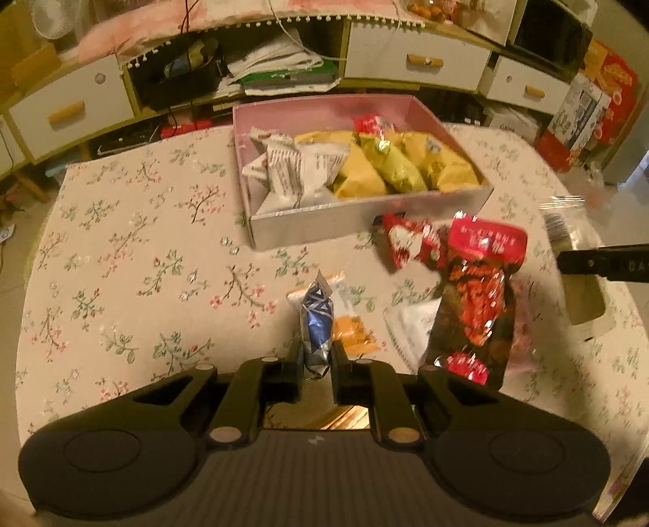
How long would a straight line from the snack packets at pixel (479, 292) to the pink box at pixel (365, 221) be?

11.7 centimetres

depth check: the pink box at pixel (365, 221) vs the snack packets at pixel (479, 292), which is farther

the pink box

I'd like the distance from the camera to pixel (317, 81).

61.6 centimetres

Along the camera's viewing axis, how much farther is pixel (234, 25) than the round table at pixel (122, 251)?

23.0 centimetres

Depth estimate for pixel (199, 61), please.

51.8 centimetres

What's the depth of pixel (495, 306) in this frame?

21.7 centimetres

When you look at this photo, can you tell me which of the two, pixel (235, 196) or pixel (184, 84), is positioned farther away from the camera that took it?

pixel (184, 84)

